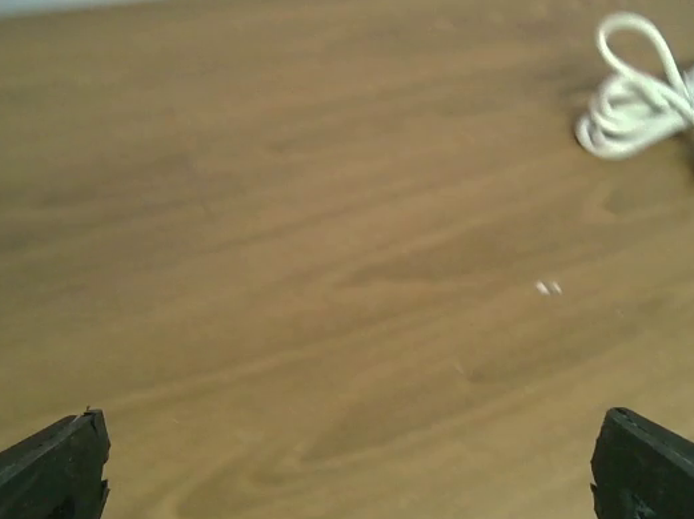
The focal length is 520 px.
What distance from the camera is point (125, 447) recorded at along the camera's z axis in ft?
0.75

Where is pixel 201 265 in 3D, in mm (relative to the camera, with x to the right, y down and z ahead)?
(-75, 3, 268)

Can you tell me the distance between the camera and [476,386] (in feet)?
0.91

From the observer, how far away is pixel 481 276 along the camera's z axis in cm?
30.4

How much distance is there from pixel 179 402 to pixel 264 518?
6.5 cm

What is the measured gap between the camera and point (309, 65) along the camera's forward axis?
1.095ft

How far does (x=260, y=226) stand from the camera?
0.28 m

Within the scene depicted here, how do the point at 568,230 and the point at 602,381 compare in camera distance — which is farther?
the point at 568,230

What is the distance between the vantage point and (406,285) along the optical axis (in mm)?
291

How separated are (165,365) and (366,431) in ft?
0.33

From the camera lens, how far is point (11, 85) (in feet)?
0.92

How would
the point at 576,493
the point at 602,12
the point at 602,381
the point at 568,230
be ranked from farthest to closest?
the point at 602,12, the point at 568,230, the point at 602,381, the point at 576,493

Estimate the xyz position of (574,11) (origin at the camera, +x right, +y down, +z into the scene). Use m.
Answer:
(0.183, -0.200, 0.418)

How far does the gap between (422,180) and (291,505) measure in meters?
0.19

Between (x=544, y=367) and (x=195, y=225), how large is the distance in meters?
0.21

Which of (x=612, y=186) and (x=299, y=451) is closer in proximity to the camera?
(x=299, y=451)

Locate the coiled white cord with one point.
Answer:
(666,100)

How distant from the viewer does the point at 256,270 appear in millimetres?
274
